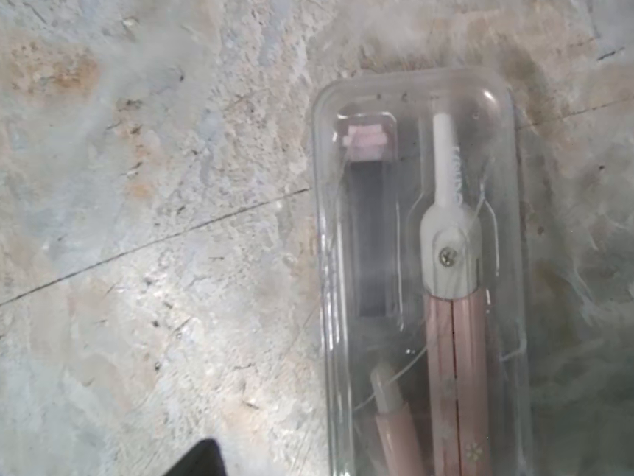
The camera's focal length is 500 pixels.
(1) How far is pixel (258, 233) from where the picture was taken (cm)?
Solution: 13.6 cm
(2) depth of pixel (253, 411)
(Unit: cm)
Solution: 14.0 cm
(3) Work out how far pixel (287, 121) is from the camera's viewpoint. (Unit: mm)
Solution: 132 mm
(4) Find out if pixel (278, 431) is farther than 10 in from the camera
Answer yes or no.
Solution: no
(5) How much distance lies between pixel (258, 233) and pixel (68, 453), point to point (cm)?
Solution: 7.5 cm
